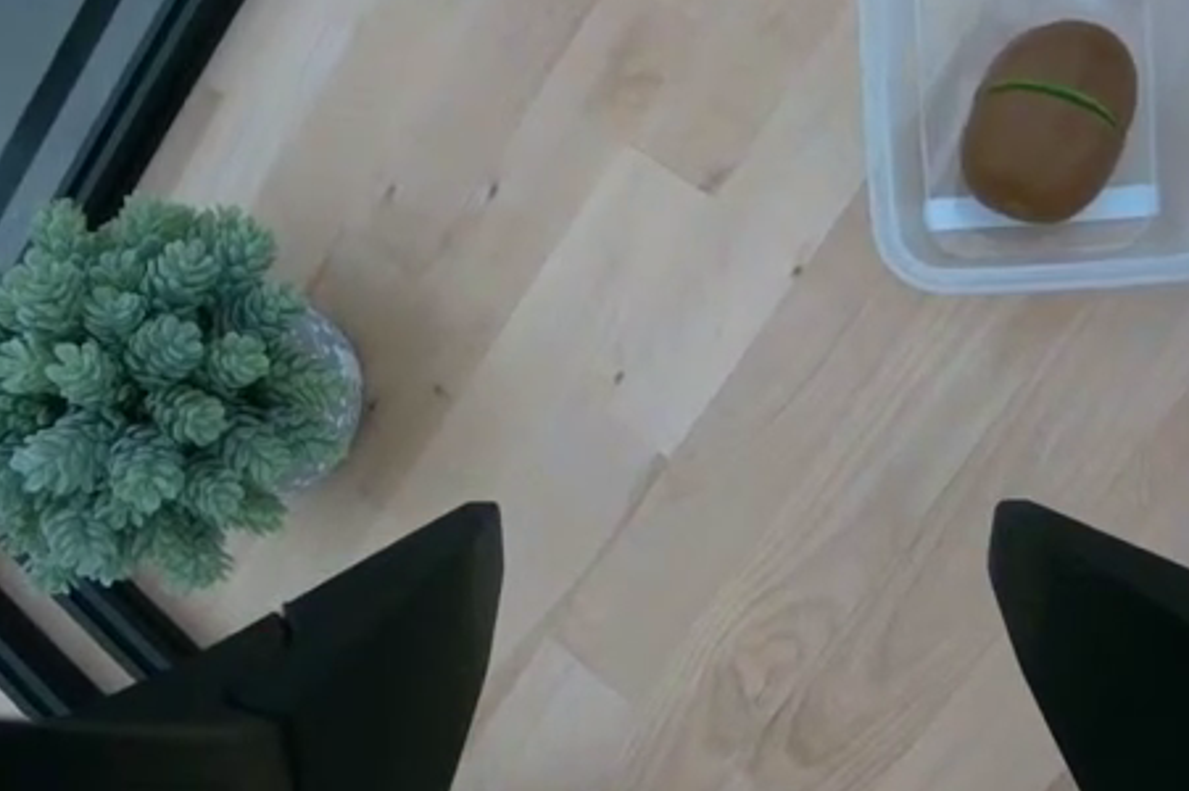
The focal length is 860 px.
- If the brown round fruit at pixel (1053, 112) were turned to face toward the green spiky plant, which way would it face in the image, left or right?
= left
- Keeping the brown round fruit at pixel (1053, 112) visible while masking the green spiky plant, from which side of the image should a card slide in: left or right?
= left
